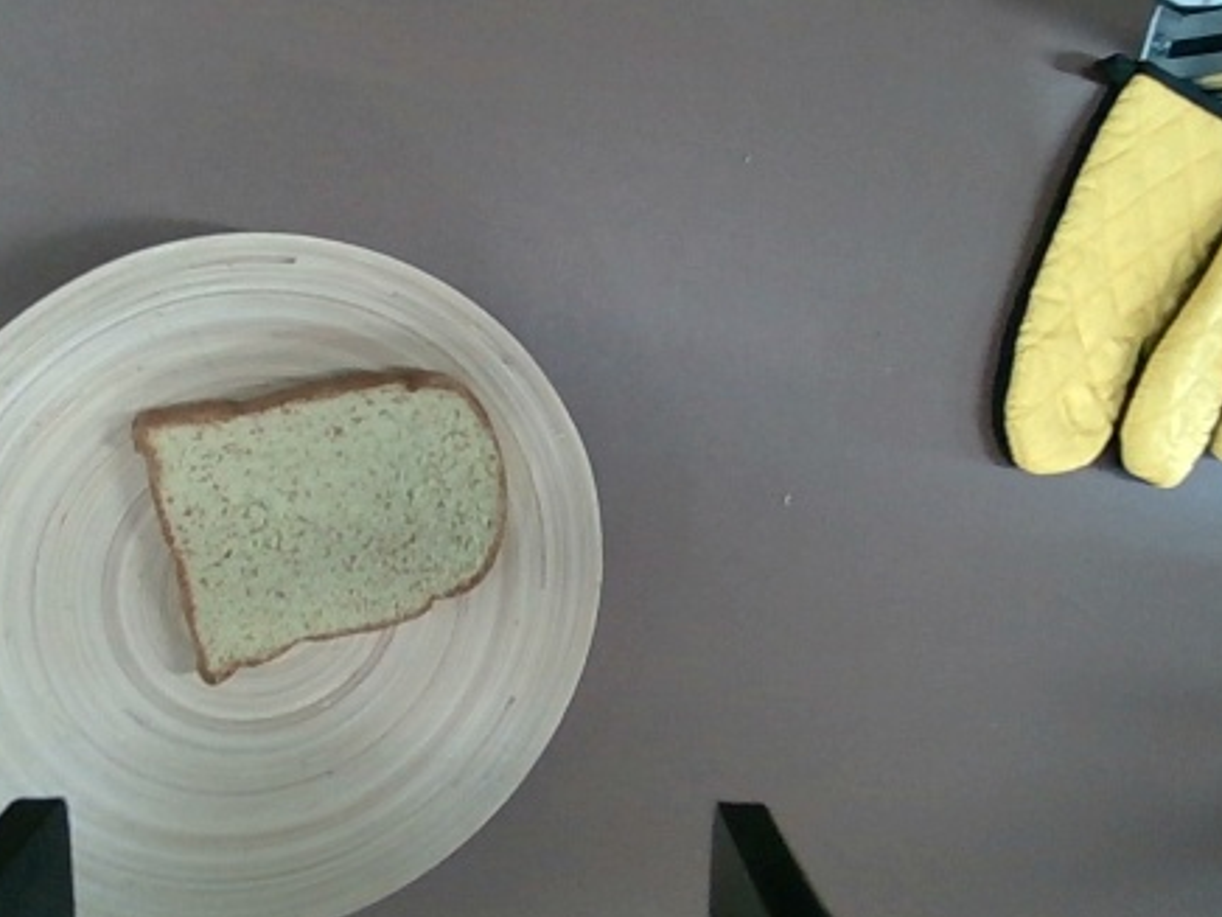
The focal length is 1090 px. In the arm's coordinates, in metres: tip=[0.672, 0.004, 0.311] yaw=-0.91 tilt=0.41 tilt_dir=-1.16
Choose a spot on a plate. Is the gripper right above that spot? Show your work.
Plate: at (256, 806)
Spot straight below the gripper: (151, 498)
Gap right in the image ≈ 0.038 m
Gap up in the image ≈ -0.151 m
Image right, in the arm's axes = (cos(yaw), sin(yaw)) = (cos(-0.91), sin(-0.91)) = (0.614, -0.790)
Image up, in the arm's axes = (-sin(yaw), cos(yaw)) = (0.790, 0.614)
Move = gap right * image right + gap up * image up = 0.038 * (0.614, -0.790) + (-0.151) * (0.790, 0.614) = (-0.096, -0.123) m
Goal = tip + move = (0.672, 0.004) + (-0.096, -0.123) = (0.576, -0.119) m
Length of the move = sqrt((-0.096)^2 + (-0.123)^2) = 0.156 m
Lined up (within 0.02 m)? 0.156 >= 0.02, so no
